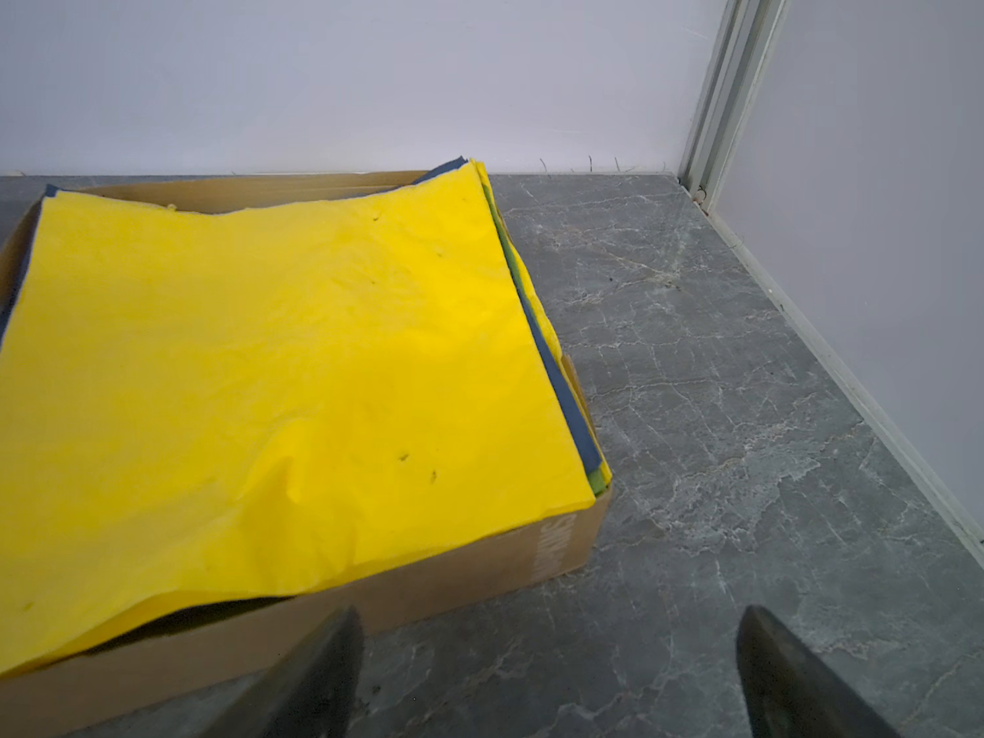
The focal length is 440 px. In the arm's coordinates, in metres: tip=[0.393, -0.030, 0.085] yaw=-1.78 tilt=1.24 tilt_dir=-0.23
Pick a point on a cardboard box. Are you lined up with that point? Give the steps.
Cardboard box: pixel (174, 656)
Where the gripper would land if lowered straight down: (532, 711)
Offset right in the picture: about -0.097 m
Offset up in the picture: about 0.003 m
Picture right, in the arm's axes = (cos(yaw), sin(yaw)) = (cos(-1.78), sin(-1.78)) = (-0.208, -0.978)
Picture up, in the arm's axes = (-sin(yaw), cos(yaw)) = (0.978, -0.208)
Move = offset right * picture right + offset up * picture up = -0.097 * (-0.208, -0.978) + 0.003 * (0.978, -0.208) = (0.023, 0.094) m
Target = tip + move = (0.393, -0.030) + (0.023, 0.094) = (0.416, 0.064) m
Length of the move = sqrt(0.023^2 + 0.094^2) = 0.097 m
Lined up (within 0.02 m)? 0.097 >= 0.02, so no
